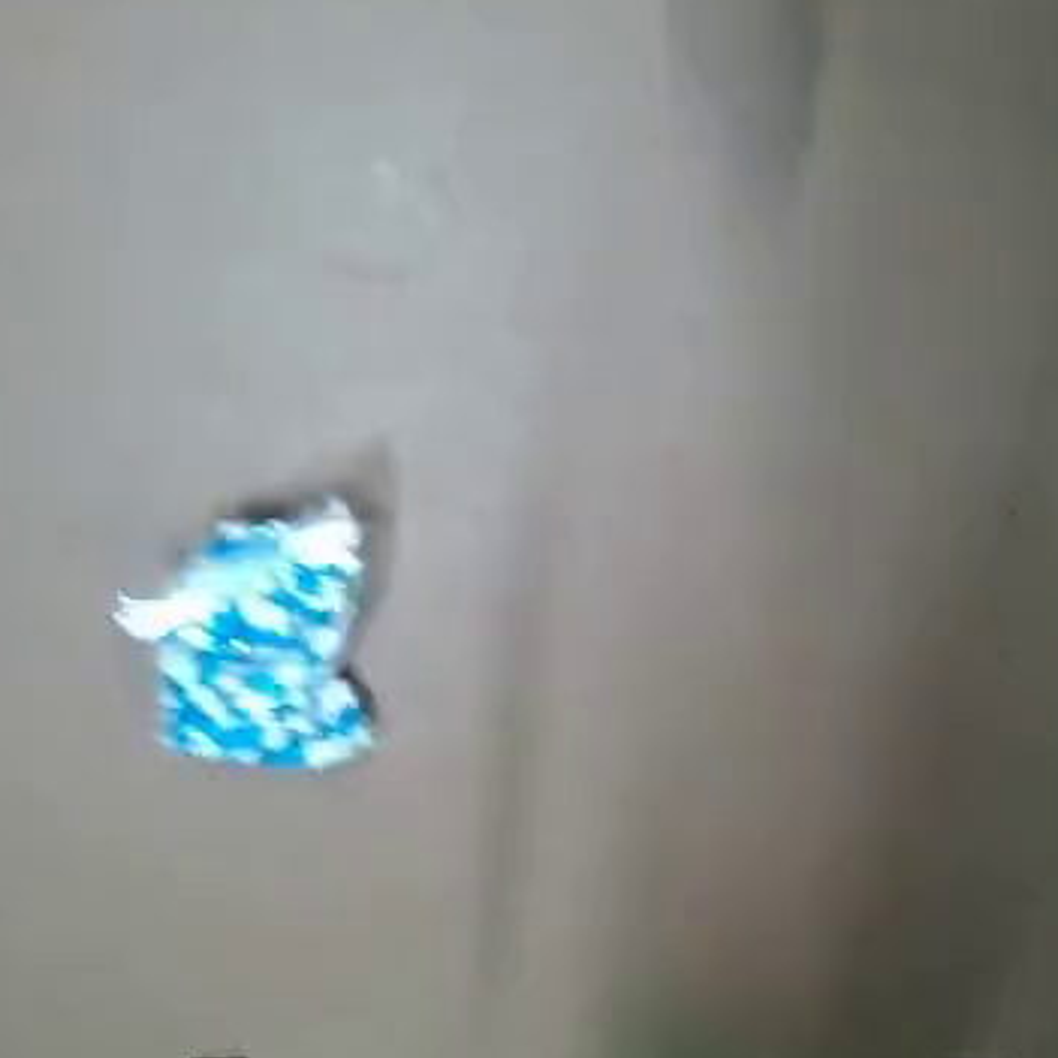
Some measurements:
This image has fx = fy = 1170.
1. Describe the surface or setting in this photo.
The background is a plain, blurry greyish surface that gets darker and browner toward the right.
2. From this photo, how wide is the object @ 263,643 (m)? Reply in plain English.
It measures about 0.092 m.
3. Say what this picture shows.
A blurry picture shows a small, irregularly shaped bright blue and white patterned object against a plain grey surface, with dark shadow along some of its edges.
